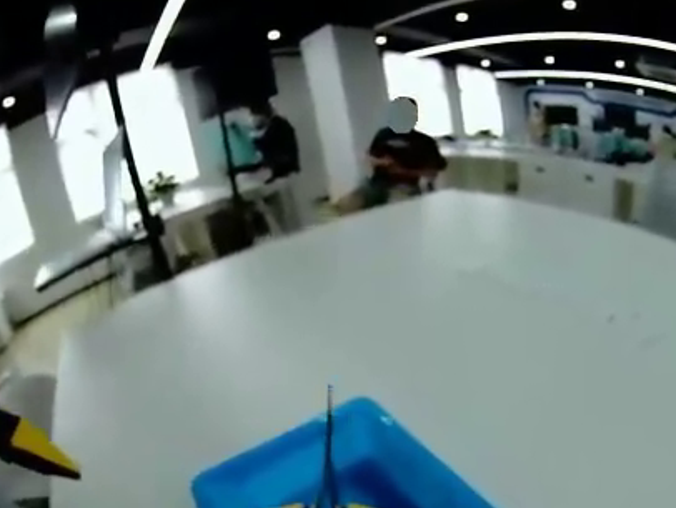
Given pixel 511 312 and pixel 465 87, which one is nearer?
pixel 511 312

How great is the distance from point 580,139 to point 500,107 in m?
1.979

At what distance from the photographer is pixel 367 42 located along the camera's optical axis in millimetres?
3783

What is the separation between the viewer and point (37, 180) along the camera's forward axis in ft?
9.306

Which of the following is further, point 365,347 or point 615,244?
point 615,244

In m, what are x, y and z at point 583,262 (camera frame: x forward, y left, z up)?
(0.497, -0.416, 0.011)

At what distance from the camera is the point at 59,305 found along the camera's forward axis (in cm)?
324.0

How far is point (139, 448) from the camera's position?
24.4cm

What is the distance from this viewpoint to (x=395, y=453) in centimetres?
18.2

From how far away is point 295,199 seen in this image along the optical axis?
2.387 m

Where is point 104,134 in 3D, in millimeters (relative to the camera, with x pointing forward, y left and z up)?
(3214, 2560, 1530)

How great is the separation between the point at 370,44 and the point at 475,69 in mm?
2618

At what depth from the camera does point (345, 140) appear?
13.210 feet

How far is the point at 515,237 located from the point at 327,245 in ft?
1.241

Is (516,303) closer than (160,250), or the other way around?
(516,303)

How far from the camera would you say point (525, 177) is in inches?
95.72

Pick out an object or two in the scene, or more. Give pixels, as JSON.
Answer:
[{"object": "tweezers", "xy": [327, 448]}]

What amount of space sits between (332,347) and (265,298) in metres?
0.179
